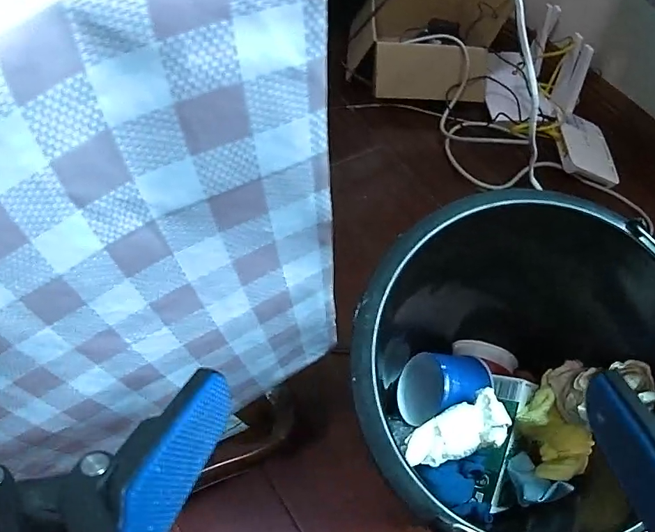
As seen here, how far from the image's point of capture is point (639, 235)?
23.8cm

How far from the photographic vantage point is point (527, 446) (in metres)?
0.33

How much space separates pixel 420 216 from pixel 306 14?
510mm

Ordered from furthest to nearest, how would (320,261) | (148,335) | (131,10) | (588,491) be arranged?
(588,491) → (320,261) → (148,335) → (131,10)

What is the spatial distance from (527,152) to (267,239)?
618 mm

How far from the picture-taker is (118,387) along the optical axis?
14.7 cm

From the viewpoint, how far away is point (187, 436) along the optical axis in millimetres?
93

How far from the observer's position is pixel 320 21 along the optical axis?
78mm

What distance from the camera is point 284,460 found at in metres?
0.41

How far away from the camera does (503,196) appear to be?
26.4 cm

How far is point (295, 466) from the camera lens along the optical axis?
40.4 cm

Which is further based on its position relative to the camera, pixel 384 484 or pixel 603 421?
pixel 384 484

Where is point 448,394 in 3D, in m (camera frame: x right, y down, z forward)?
(0.097, 0.108, 0.333)

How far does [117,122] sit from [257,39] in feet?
0.11

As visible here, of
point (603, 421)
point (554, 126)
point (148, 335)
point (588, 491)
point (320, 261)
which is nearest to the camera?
point (603, 421)

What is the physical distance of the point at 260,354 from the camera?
7.33 inches

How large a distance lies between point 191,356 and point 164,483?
3.15 inches

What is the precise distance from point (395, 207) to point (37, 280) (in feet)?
1.72

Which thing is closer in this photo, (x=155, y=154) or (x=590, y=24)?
(x=155, y=154)

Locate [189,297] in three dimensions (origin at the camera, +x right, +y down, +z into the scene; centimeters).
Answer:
(-4.4, 1.0, 13.1)

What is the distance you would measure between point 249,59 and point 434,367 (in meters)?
0.32

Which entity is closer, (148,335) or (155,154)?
(155,154)

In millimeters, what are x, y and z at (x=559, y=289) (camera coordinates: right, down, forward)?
(191, 21, 315)
